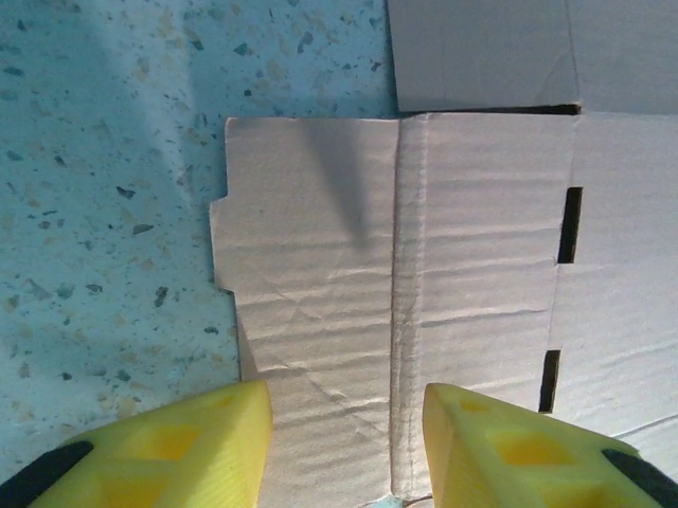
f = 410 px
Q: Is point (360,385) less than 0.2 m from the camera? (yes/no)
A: Yes.
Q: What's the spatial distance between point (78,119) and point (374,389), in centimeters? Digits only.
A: 8.6
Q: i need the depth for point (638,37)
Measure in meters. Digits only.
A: 0.118
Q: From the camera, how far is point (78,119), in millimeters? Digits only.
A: 76
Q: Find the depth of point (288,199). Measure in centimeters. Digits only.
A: 9.2
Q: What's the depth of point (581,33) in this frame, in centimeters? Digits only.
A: 11.1
